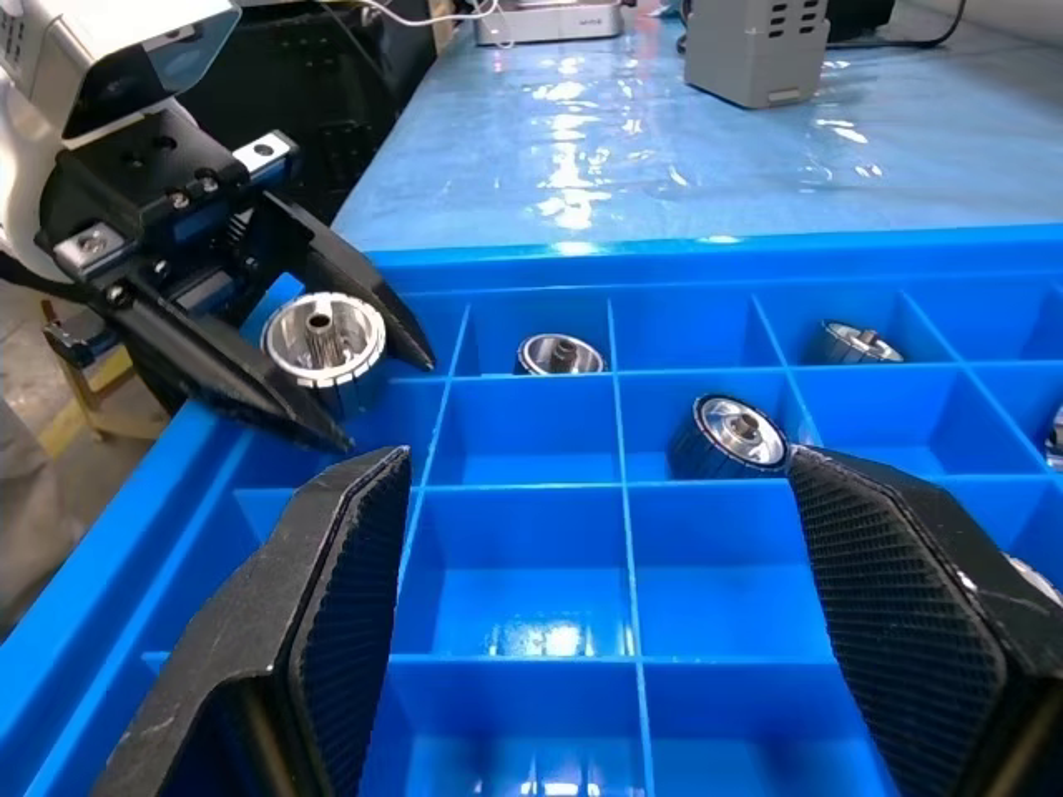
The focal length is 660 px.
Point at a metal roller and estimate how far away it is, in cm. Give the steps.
Pixel: (326, 336)
Edges: (288, 302), (379, 384)
Apparent span = √((379 − 288)² + (384 − 302)²) = 122 px
Real span ≈ 3.7 cm
Distance from the camera = focal length × real span / apparent span = 660 × 3.7 / 122 = 20.0 cm
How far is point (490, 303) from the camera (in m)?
0.241
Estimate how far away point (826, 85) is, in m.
0.622
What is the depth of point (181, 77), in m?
0.179
